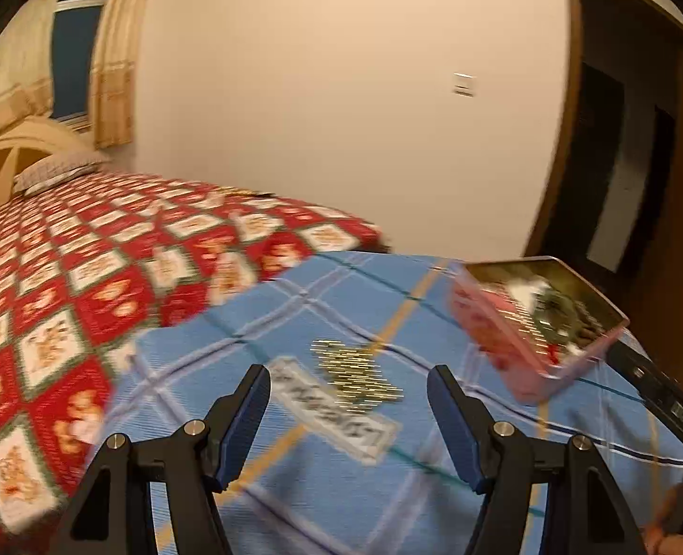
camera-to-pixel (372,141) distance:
1.25 metres
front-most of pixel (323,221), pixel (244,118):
pixel (323,221)
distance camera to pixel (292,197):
1.56 metres
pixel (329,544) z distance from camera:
0.10 metres
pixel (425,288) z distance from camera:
0.30 metres
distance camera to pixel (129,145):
1.49 metres
